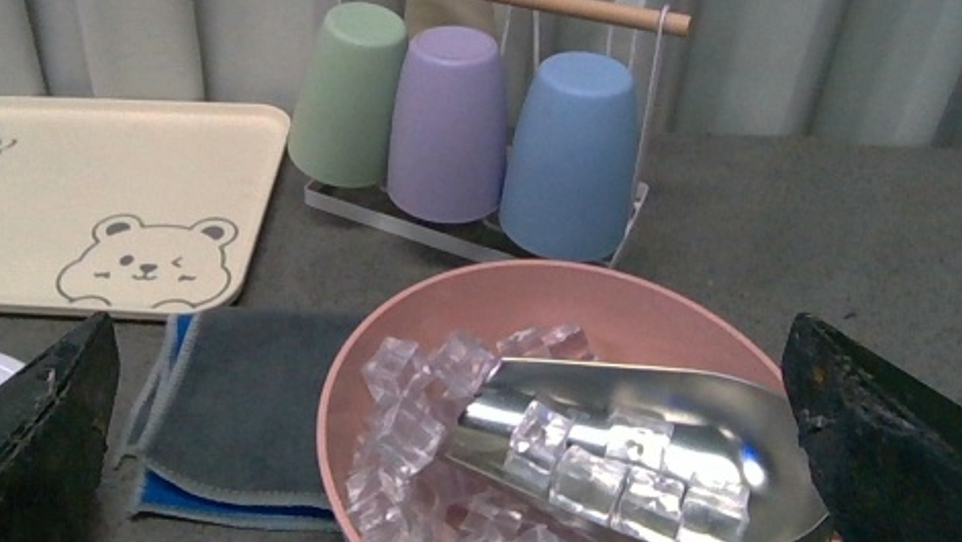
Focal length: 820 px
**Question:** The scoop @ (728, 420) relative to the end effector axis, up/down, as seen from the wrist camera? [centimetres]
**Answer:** Down by 18.0 cm

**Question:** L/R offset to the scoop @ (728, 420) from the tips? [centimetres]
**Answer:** Right by 13.3 cm

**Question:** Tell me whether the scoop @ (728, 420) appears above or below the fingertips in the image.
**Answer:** Below

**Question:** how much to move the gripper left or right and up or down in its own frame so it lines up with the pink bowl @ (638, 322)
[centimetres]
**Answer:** Right by 12.2 cm, down by 19.7 cm

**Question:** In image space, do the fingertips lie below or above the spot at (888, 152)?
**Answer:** Below

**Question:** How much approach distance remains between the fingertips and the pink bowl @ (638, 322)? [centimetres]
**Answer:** 22.3 cm

